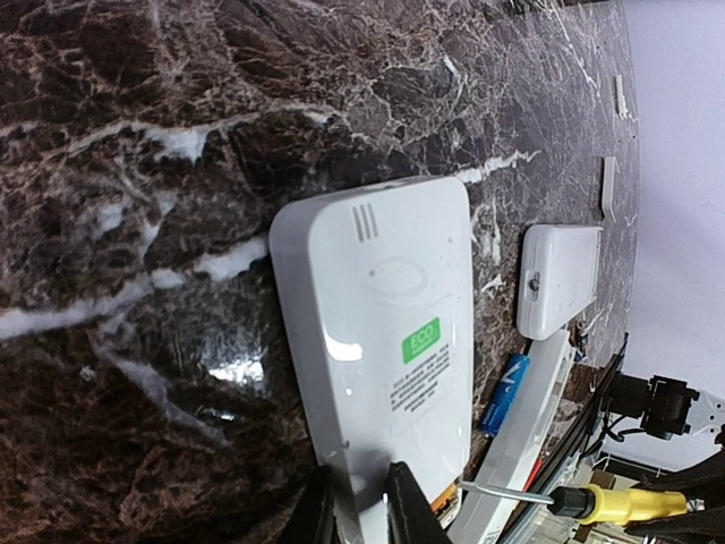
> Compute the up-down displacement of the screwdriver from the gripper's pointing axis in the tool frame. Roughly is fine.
Down by 53 mm
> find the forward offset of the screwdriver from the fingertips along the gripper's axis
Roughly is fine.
Approx. 11 mm
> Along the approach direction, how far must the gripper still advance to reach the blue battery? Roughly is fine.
Approx. 68 mm
